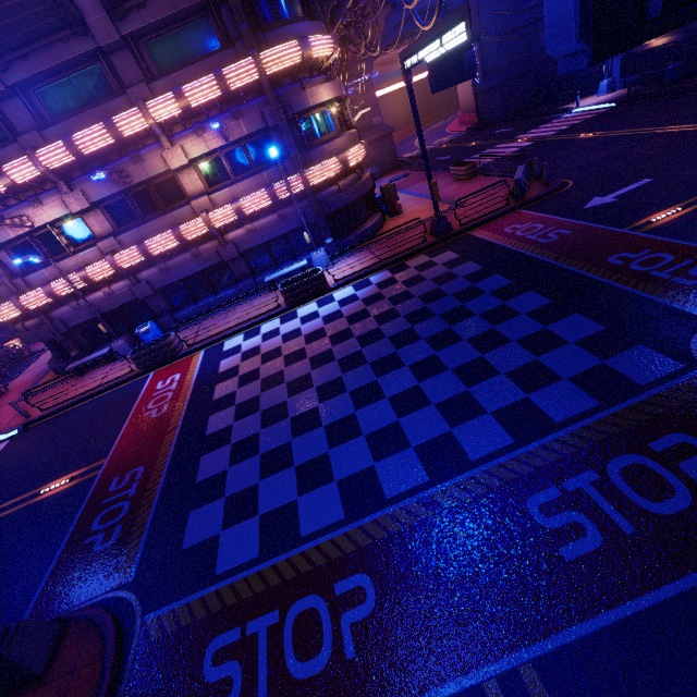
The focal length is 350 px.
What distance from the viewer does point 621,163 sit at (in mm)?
16500

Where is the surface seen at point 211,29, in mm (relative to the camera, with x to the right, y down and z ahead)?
(-5877, -13697, 14984)

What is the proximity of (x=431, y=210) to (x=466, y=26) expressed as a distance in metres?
11.5

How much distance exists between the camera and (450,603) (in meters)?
5.09

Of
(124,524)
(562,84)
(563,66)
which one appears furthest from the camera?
(562,84)

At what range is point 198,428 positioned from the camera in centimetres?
1114

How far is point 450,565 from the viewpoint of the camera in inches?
216

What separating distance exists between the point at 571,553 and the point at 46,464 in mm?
16356

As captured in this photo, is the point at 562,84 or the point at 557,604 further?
the point at 562,84

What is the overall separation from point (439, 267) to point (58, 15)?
17.0 meters

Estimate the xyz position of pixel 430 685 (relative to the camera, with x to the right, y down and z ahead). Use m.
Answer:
(1.05, 4.32, 4.47)

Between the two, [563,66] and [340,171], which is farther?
[340,171]

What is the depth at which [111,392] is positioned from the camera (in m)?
16.1

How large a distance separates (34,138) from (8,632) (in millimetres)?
17914

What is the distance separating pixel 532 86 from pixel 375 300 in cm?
3958

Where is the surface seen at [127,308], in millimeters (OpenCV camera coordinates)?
(-12389, -2233, 19578)

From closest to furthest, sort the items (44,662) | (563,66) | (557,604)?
1. (563,66)
2. (557,604)
3. (44,662)

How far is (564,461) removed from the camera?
20.2 feet

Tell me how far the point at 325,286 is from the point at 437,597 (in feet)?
43.4

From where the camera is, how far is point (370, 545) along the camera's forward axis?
619 centimetres

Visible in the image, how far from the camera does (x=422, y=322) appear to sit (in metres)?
11.5

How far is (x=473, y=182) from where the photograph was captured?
22.4 m
